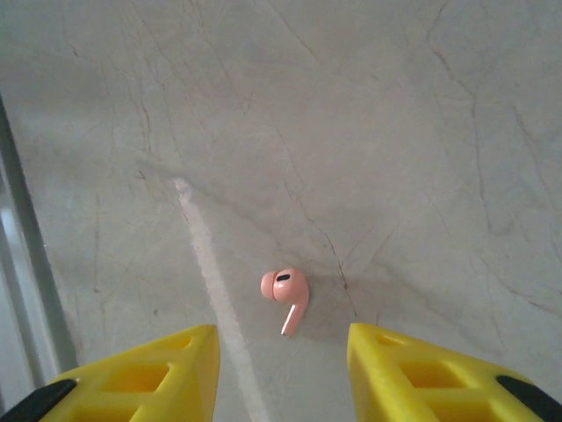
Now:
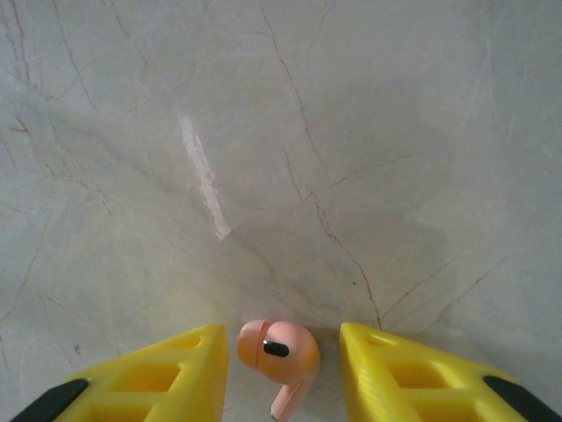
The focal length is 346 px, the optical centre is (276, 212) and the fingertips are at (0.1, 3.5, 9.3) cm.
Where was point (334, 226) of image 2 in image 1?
[311, 215]
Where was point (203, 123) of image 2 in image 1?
[242, 167]
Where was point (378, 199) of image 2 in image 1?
[332, 198]
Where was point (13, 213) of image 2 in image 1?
[128, 225]
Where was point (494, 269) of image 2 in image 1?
[395, 229]
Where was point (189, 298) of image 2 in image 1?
[231, 266]
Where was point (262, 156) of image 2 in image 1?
[272, 181]
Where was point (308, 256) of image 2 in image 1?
[298, 233]
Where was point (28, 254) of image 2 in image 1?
[133, 250]
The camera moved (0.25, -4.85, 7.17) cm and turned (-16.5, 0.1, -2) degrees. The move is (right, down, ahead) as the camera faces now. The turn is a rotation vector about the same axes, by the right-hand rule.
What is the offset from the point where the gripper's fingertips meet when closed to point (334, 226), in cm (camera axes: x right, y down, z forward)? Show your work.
Match in image 1: (311, 215)
Lens distortion: small
With the camera's turn undone = (311, 215) rotated by (16.5, -0.1, 2) degrees = (313, 114)
Shift in y = 114 − 226 = -112 px
Pixels from centre = 114 − 212 = -98 px
Depth = (focal length × move down − pixels from centre × move ahead) / shift = (346 × (-4.85) − (-98) × 7.17) / (-112) = (-1678.1 − (-702.66)) / (-112) = -975.44 / (-112) = 8.7 cm
Right of the camera = (x − centre x) × depth / focal length = (334 − 276) × 8.7 / 346 = 1.5 cm
Down from the camera = (y − centre y) × depth / focal length = (226 − 212) × 8.7 / 346 = 0.4 cm
Offset = (right, down, depth) − fingertips = (1.5, 0.4, 8.7) − (0.1, 3.5, 9.3) = (1.4, -3.1, -0.6) cm
Between the fingers? no
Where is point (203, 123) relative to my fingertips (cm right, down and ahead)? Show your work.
Match in image 1: (242, 167)
Lens distortion: small
With the camera's turn undone = (242, 167) rotated by (16.5, -0.1, 2) degrees = (242, 57)
Shift in y = 57 − 123 = -66 px
Pixels from centre = 57 − 212 = -155 px
Depth = (focal length × move down − pixels from centre × move ahead) / shift = (346 × (-4.85) − (-155) × 7.17) / (-66) = (-1678.1 − (-1111.35)) / (-66) = -566.75 / (-66) = 8.6 cm
Right of the camera = (x − centre x) × depth / focal length = (203 − 276) × 8.6 / 346 = -1.8 cm
Down from the camera = (y − centre y) × depth / focal length = (123 − 212) × 8.6 / 346 = -2.2 cm
Offset = (right, down, depth) − fingertips = (-1.8, -2.2, 8.6) − (0.1, 3.5, 9.3) = (-1.9, -5.7, -0.7) cm
Between the fingers? no
